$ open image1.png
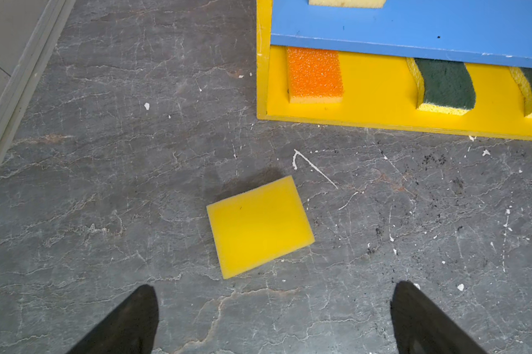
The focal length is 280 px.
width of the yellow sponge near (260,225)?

Around 9.7 centimetres

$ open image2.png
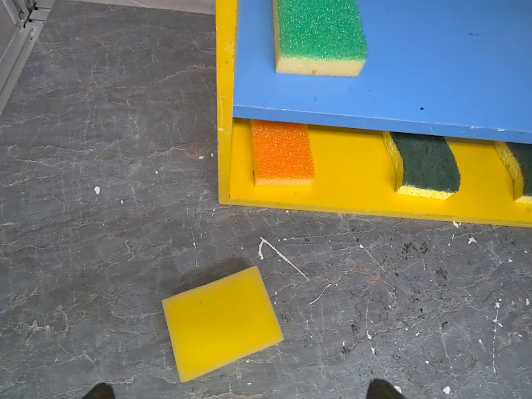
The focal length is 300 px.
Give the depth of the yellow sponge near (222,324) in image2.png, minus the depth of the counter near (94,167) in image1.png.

-6.0 centimetres

